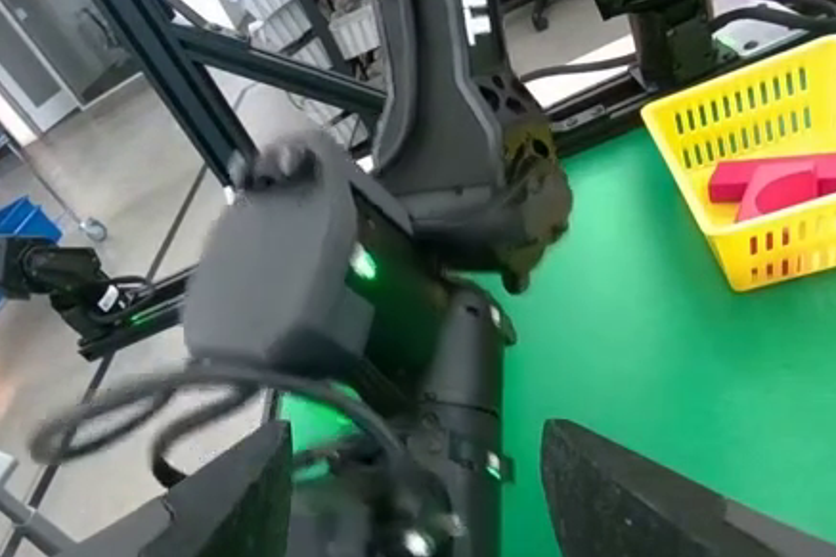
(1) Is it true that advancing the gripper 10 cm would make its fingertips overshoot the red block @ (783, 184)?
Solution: no
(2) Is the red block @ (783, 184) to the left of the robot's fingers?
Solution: no
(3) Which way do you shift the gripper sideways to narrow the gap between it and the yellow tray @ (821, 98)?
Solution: right
